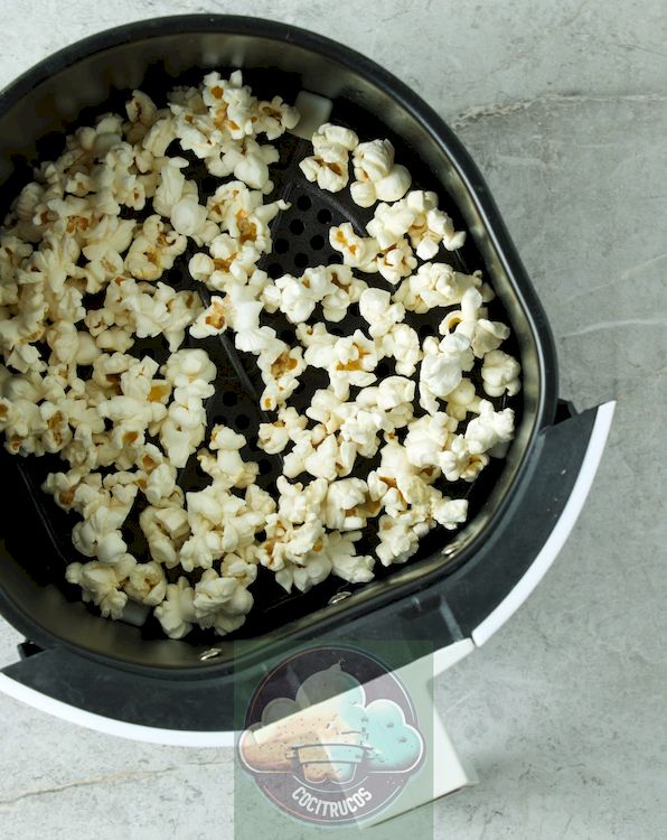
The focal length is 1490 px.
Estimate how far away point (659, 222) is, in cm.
60.2
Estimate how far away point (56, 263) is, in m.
0.55
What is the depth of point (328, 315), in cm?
56.7
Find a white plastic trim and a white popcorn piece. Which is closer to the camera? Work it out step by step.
White plastic trim: pixel (559, 529), depth ≈ 49.3 cm
White popcorn piece: pixel (437, 287), depth ≈ 54.9 cm
Comparison: 49.3 < 54.9
Closer: white plastic trim
